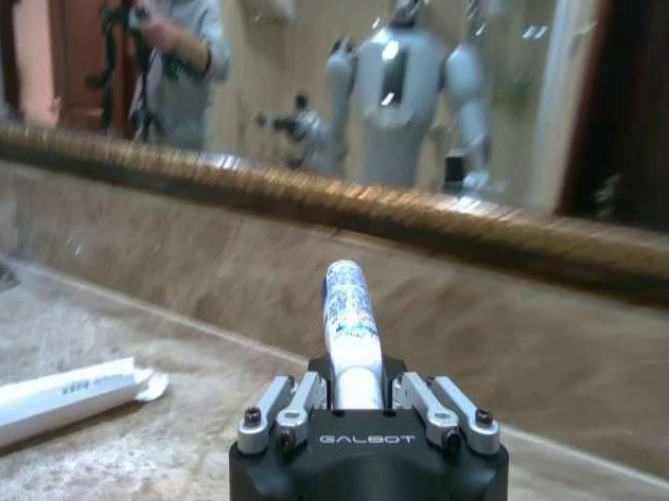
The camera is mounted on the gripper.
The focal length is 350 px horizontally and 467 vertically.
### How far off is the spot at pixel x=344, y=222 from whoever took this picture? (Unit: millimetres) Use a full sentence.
The estimated depth of the spot at pixel x=344, y=222 from the camera is 401 millimetres.

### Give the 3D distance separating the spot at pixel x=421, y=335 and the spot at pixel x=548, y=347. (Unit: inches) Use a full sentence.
The distance from the spot at pixel x=421, y=335 to the spot at pixel x=548, y=347 is 5.1 inches.

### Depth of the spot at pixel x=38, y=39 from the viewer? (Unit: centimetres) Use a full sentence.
Relative to the camera, the spot at pixel x=38, y=39 sits at a depth of 207.0 centimetres.

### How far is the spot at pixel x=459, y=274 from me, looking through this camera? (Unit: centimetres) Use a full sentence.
The spot at pixel x=459, y=274 sits 36.9 centimetres from the camera.

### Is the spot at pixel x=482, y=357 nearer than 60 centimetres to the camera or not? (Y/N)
Y

